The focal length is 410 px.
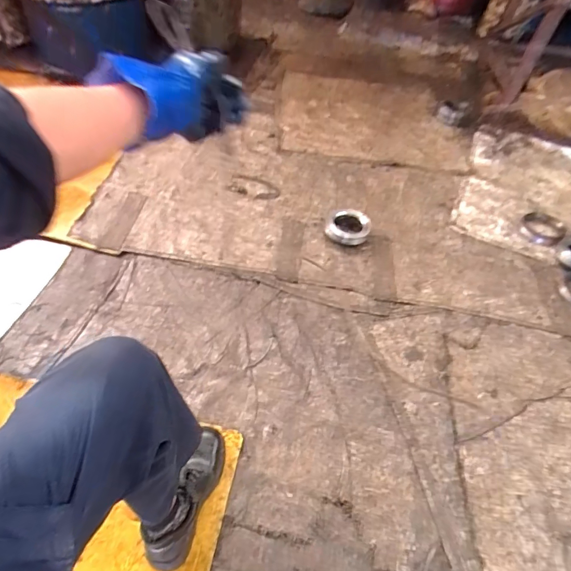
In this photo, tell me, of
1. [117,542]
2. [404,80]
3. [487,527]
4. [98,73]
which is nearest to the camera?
[98,73]

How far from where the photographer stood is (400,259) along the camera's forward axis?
134.7 centimetres

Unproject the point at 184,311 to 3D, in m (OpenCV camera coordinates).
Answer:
(-0.280, 0.072, 1.107)

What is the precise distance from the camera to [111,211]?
4.403 feet

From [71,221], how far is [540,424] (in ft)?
4.798

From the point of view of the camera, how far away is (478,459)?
949mm

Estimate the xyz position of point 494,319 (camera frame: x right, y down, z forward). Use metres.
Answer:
(0.620, 0.102, 1.236)

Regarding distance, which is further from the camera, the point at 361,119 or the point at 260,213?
the point at 361,119

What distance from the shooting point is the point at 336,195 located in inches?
60.70

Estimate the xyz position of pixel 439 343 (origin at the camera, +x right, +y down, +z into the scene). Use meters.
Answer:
(0.430, 0.164, 1.155)

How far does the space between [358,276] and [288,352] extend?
37.7cm

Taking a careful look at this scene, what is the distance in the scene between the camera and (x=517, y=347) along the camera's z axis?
1174 mm

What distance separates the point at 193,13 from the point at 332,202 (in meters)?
1.573

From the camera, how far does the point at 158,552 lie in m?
0.685

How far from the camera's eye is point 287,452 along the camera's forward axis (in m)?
0.905

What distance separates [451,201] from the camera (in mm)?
1574

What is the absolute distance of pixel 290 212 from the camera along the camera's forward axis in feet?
4.737

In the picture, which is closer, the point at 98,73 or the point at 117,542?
the point at 98,73

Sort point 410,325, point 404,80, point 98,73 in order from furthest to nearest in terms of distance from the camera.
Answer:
1. point 404,80
2. point 410,325
3. point 98,73

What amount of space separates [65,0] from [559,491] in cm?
251.1

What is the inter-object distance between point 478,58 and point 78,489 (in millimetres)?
2695

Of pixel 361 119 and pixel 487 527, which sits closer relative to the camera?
pixel 487 527

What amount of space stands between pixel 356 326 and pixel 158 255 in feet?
2.081
